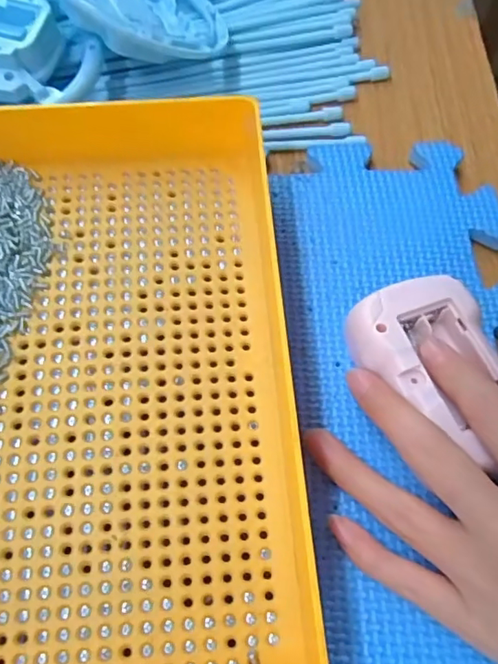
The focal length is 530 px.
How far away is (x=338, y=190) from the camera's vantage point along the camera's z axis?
282 mm

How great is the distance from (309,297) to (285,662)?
0.502 feet

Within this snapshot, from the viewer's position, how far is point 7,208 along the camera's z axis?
250 millimetres

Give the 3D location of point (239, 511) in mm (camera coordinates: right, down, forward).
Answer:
(-4, 67, 186)

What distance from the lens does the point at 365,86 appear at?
333 millimetres

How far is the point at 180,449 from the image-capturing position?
19.8cm

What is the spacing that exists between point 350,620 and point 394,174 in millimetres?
215

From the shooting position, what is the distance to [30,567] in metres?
0.17

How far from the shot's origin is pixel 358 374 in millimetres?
215

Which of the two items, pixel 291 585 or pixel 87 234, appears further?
pixel 87 234

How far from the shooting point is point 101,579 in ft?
0.56

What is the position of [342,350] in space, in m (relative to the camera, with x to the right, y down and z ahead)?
(0.041, 0.010, 0.235)

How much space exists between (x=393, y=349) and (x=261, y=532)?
0.09 metres

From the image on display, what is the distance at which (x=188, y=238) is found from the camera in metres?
0.25

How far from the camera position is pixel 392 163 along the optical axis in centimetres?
30.4

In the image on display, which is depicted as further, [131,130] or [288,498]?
[131,130]

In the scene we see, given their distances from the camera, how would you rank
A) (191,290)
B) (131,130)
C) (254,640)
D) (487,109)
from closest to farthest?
1. (254,640)
2. (191,290)
3. (131,130)
4. (487,109)

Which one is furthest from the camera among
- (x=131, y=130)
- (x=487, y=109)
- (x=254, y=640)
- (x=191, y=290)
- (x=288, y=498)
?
(x=487, y=109)

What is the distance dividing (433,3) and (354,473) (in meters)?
0.34

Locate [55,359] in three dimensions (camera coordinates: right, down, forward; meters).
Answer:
(-0.080, 0.013, 0.217)

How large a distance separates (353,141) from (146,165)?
111mm

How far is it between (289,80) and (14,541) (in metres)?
0.28

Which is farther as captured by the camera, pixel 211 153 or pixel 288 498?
pixel 211 153
